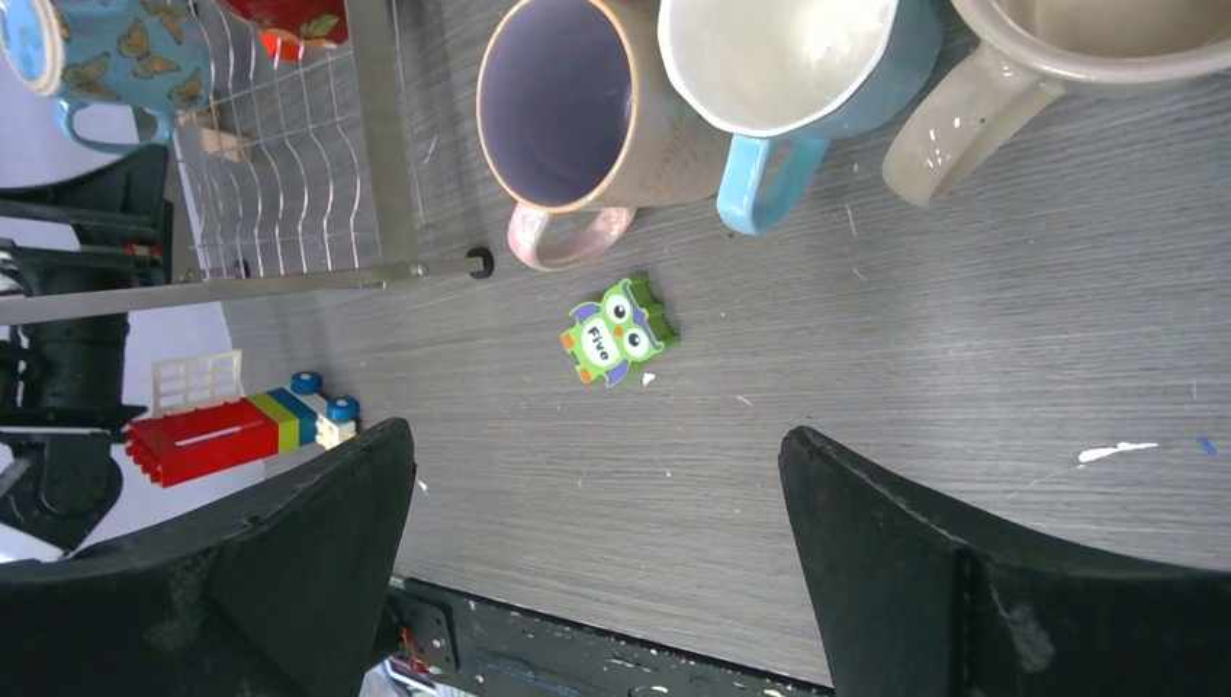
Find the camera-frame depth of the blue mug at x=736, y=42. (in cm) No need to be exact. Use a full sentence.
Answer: The distance from the camera to the blue mug at x=736, y=42 is 23 cm.
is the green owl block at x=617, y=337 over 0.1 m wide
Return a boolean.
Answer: false
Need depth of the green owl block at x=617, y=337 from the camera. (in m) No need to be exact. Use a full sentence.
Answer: The estimated depth of the green owl block at x=617, y=337 from the camera is 0.38 m.
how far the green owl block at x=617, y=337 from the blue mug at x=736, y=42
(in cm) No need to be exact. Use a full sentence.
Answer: The segment joining the green owl block at x=617, y=337 and the blue mug at x=736, y=42 has a length of 19 cm.
